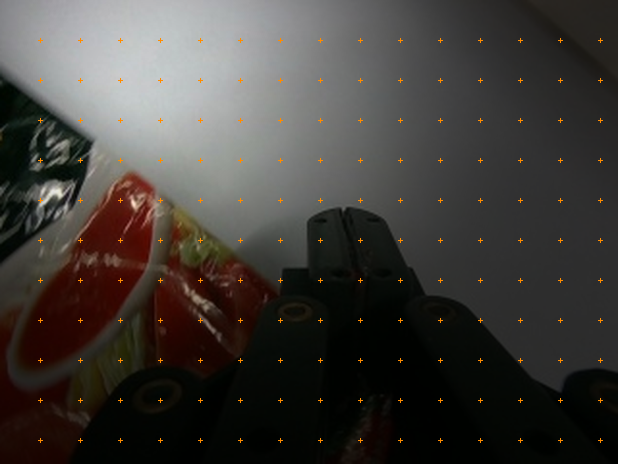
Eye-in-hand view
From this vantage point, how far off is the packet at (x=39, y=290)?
9.0cm.
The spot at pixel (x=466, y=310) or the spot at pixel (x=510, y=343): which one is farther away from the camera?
The spot at pixel (x=510, y=343).
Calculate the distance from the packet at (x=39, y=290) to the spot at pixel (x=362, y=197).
9.0cm.
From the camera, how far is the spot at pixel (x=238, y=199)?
12.6cm.
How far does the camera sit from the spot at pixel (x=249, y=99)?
13.7cm.
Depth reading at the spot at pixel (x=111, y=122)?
12.8cm.
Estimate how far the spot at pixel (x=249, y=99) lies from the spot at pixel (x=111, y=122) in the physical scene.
4.4cm.
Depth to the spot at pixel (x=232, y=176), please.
12.8cm.
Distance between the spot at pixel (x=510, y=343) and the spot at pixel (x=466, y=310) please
6.4cm.
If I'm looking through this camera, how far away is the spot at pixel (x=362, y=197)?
13.2cm.
